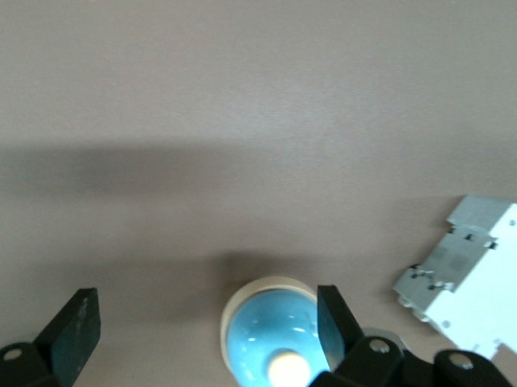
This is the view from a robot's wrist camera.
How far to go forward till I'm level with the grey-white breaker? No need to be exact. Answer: 2 cm
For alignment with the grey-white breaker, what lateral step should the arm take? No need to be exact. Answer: 13 cm right
